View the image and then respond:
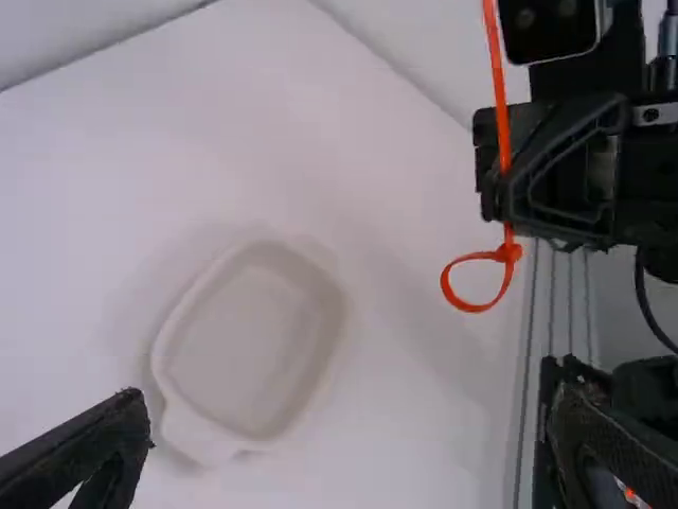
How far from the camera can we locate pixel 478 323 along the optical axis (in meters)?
0.590

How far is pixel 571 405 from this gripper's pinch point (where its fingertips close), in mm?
47

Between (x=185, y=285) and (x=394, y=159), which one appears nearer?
(x=185, y=285)

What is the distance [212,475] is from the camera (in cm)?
33.2

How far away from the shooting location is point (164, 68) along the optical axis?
1.762ft

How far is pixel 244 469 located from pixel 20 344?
200mm

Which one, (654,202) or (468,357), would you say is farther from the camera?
(468,357)

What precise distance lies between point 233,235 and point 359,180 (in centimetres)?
23.4

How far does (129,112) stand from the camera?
1.553ft

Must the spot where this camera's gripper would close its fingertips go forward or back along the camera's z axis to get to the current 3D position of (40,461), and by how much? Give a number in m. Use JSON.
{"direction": "back", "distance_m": 0.032}

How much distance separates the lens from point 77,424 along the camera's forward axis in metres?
0.073

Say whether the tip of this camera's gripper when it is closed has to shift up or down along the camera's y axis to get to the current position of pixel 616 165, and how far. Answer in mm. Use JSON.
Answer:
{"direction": "up", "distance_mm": 77}

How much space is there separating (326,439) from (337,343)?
0.300 feet

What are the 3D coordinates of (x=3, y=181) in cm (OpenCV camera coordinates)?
(-30.8, -6.9, 36.6)

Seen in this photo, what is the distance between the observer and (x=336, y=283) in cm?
43.9

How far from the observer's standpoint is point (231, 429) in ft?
1.156

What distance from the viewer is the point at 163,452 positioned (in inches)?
12.72

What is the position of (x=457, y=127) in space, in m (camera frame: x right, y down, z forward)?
(0.233, -0.280, 0.882)

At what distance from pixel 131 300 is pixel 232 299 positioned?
9.1cm

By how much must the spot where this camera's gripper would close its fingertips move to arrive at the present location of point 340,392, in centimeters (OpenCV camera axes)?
(-0.8, 10.4, 33.2)

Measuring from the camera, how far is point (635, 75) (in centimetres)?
19.9

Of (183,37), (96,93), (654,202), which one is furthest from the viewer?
(183,37)

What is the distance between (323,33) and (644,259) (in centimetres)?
72.7

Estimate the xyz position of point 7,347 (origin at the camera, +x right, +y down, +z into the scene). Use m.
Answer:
(-0.255, 0.066, 0.307)

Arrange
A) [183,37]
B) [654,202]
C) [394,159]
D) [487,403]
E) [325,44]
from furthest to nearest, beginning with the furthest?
[325,44] → [394,159] → [183,37] → [487,403] → [654,202]

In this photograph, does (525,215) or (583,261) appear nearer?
(525,215)

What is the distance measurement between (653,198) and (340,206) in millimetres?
410
